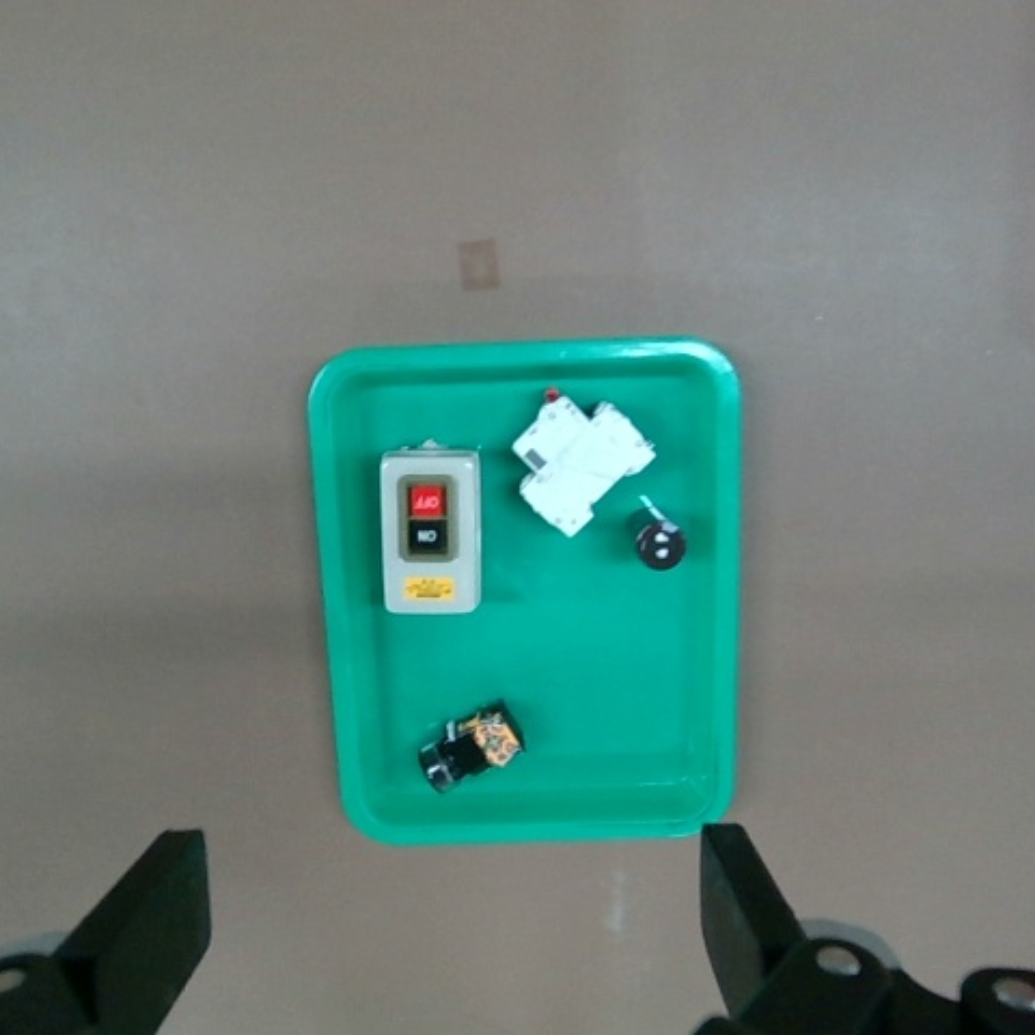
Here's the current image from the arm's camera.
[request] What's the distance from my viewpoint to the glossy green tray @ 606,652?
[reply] 56.6 centimetres
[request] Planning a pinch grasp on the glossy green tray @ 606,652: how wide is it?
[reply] 26.2 centimetres
